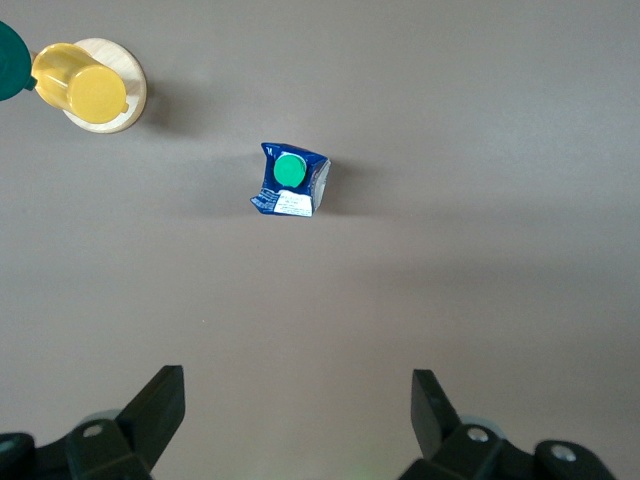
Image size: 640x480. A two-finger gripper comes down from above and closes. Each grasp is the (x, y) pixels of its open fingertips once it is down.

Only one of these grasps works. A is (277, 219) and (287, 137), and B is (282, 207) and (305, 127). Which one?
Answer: A

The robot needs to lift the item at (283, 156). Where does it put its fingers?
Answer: [[257, 175], [323, 186]]

